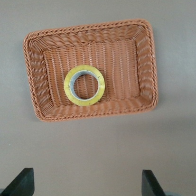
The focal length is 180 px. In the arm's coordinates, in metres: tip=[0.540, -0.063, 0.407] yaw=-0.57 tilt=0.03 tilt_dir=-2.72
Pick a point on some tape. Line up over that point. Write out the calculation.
Tape: at (69, 86)
Where the gripper would land: (98, 117)
Error right in the picture ≈ -0.079 m
Error up in the picture ≈ 0.090 m
Picture right, in the arm's axes = (cos(yaw), sin(yaw)) = (cos(-0.57), sin(-0.57)) = (0.842, -0.540)
Picture up, in the arm's axes = (-sin(yaw), cos(yaw)) = (0.540, 0.842)
Move = error right * picture right + error up * picture up = -0.079 * (0.842, -0.540) + 0.090 * (0.540, 0.842) = (-0.018, 0.118) m
Goal = tip + move = (0.540, -0.063) + (-0.018, 0.118) = (0.522, 0.055) m
Distance to move = sqrt((-0.018)^2 + 0.118^2) = 0.119 m
Lined up to begin with (within 0.02 m)? 0.119 >= 0.02, so no
